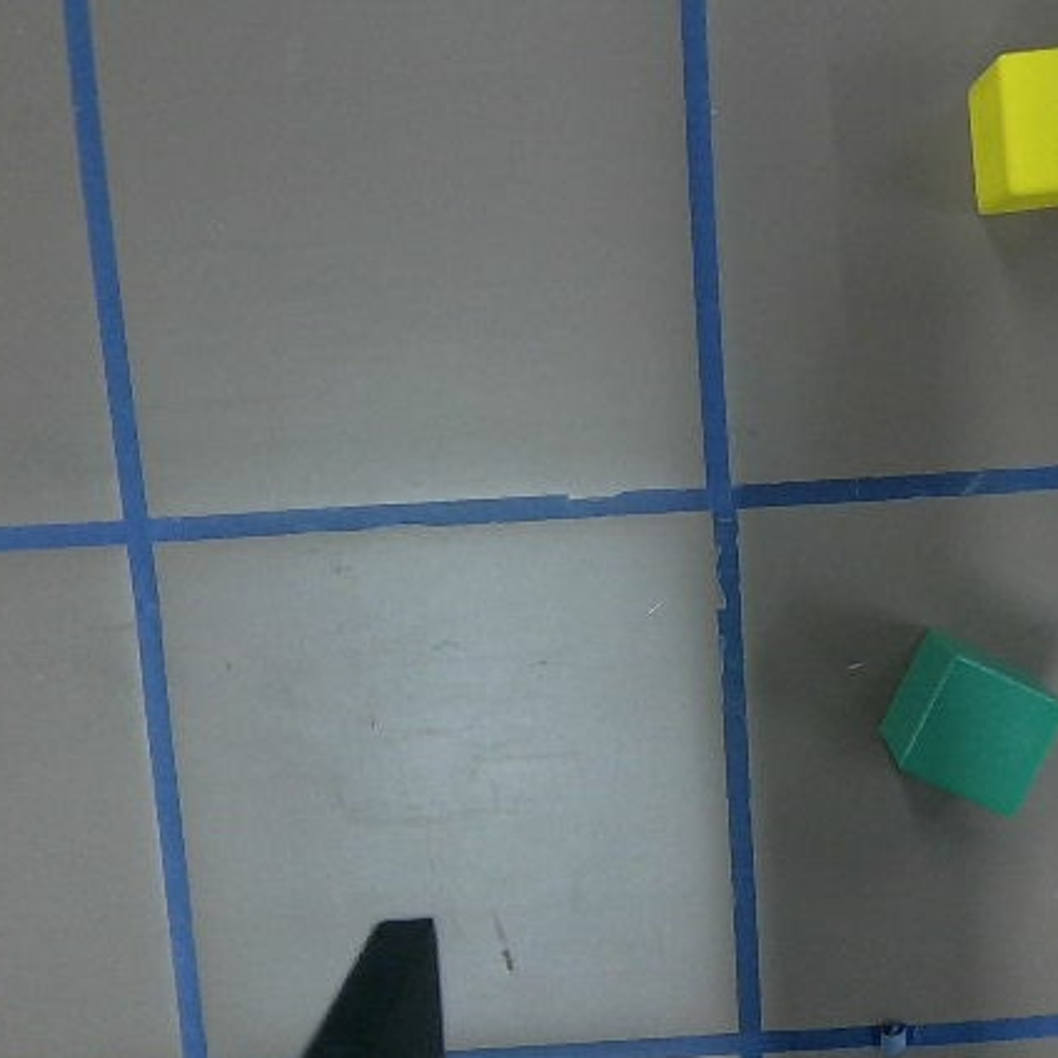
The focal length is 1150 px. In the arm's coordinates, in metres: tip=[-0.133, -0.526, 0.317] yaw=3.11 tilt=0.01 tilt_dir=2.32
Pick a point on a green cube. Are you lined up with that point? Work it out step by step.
Green cube: pixel (971, 729)
Going straight down, the gripper lands at: (718, 575)
Offset right in the picture ≈ 0.094 m
Offset up in the picture ≈ -0.053 m
Picture right, in the arm's axes = (cos(yaw), sin(yaw)) = (cos(3.11), sin(3.11)) = (-1.000, 0.032)
Picture up, in the arm's axes = (-sin(yaw), cos(yaw)) = (-0.032, -1.000)
Move = offset right * picture right + offset up * picture up = 0.094 * (-1.000, 0.032) + (-0.053) * (-0.032, -1.000) = (-0.092, 0.056) m
New position = tip + move = (-0.133, -0.526) + (-0.092, 0.056) = (-0.225, -0.470) m
Length of the move = sqrt((-0.092)^2 + 0.056^2) = 0.108 m
Lined up (within 0.02 m)? 0.108 >= 0.02, so no
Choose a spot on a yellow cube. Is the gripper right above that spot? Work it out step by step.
Yellow cube: pixel (1054, 113)
Going straight down, the gripper lands at: (718, 575)
Offset right in the picture ≈ 0.122 m
Offset up in the picture ≈ 0.173 m
Picture right, in the arm's axes = (cos(yaw), sin(yaw)) = (cos(3.11), sin(3.11)) = (-1.000, 0.032)
Picture up, in the arm's axes = (-sin(yaw), cos(yaw)) = (-0.032, -1.000)
Move = offset right * picture right + offset up * picture up = 0.122 * (-1.000, 0.032) + 0.173 * (-0.032, -1.000) = (-0.128, -0.169) m
New position = tip + move = (-0.133, -0.526) + (-0.128, -0.169) = (-0.261, -0.695) m
Length of the move = sqrt((-0.128)^2 + (-0.169)^2) = 0.212 m
Lined up (within 0.02 m)? 0.212 >= 0.02, so no
